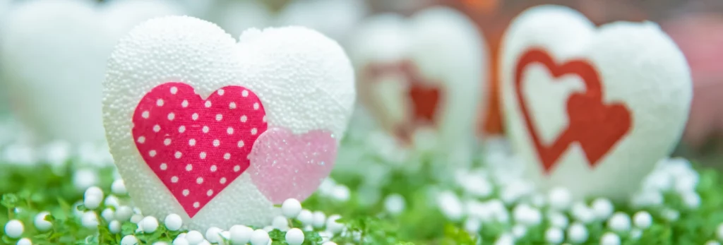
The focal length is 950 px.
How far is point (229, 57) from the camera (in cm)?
20.7
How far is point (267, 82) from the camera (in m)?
0.211
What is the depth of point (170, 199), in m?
0.208
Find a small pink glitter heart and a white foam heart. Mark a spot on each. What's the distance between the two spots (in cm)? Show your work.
Small pink glitter heart: at (291, 162), depth ≈ 21.5 cm
White foam heart: at (210, 66), depth ≈ 20.4 cm
Difference across the image ≈ 2.7 cm
Depth difference = 21.5 − 20.4 = 1.1 cm
Distance = √(difference across the image² + depth difference²) = √(2.7² + 1.1²) = 2.9 cm
